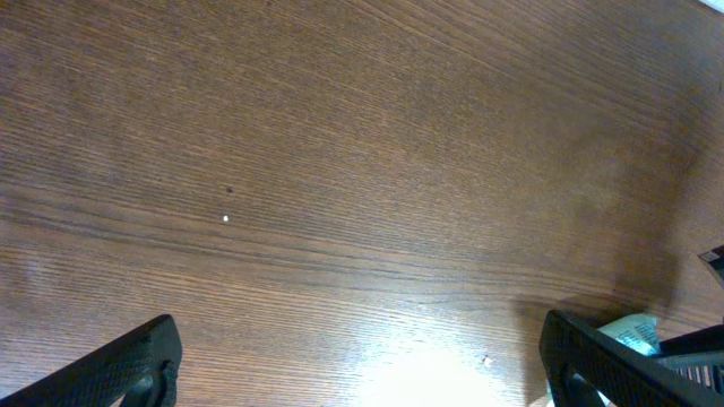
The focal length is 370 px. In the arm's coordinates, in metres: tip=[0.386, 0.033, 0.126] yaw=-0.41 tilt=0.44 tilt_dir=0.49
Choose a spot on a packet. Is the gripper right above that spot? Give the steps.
Packet: pixel (636, 331)
Where the gripper would land: (297, 232)
Offset right in the picture ≈ 0.277 m
Offset up in the picture ≈ -0.093 m
Picture right, in the arm's axes = (cos(yaw), sin(yaw)) = (cos(-0.41), sin(-0.41)) = (0.917, -0.399)
Picture up, in the arm's axes = (-sin(yaw), cos(yaw)) = (0.399, 0.917)
Move = offset right × picture right + offset up × picture up = 0.277 × (0.917, -0.399) + (-0.093) × (0.399, 0.917) = (0.217, -0.196) m
Goal = tip + move = (0.386, 0.033) + (0.217, -0.196) = (0.603, -0.163) m
Length of the move = √(0.217² + (-0.196)²) = 0.292 m
Lined up (within 0.02 m)? 0.292 ≥ 0.02, so no
